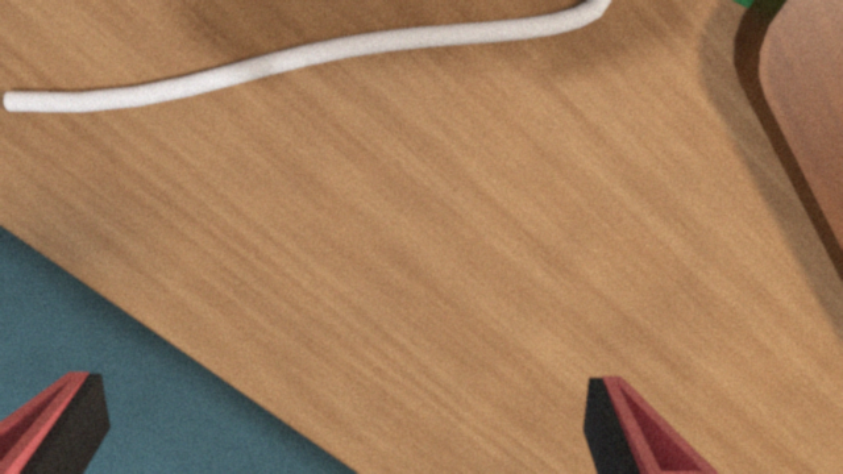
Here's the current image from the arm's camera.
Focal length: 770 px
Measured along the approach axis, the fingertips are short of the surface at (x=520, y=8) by 5.8 in.
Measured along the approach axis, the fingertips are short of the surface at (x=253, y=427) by 10.9 in.
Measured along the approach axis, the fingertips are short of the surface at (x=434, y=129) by 5.8 in.
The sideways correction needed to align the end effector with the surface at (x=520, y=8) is 1.8 in right.
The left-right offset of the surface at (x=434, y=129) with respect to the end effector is 0.7 in right.
